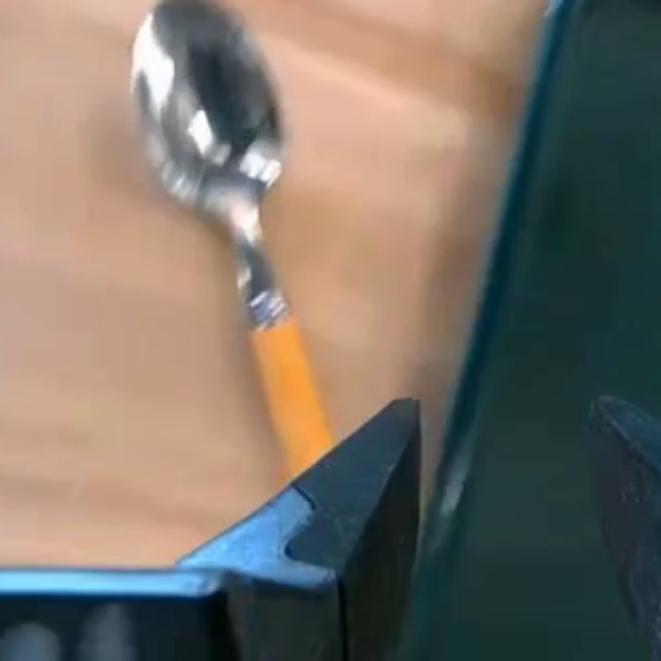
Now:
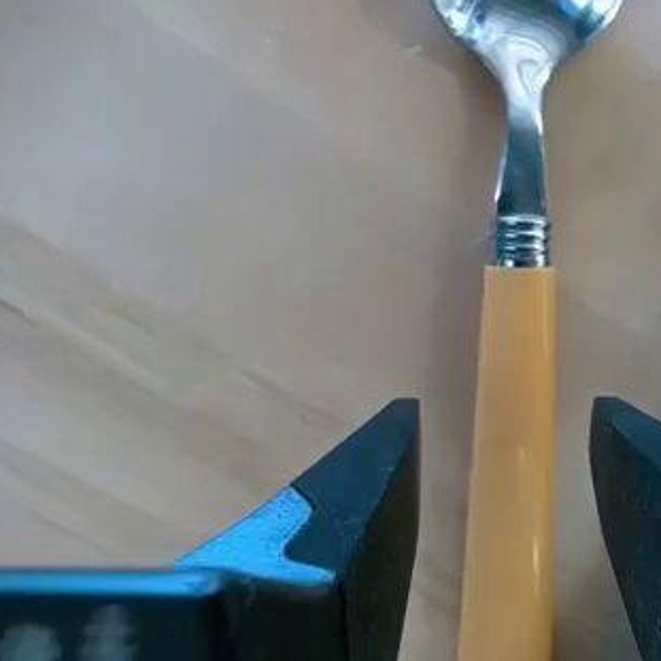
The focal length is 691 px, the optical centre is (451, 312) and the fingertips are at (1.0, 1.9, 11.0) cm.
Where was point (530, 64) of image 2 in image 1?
[241, 209]
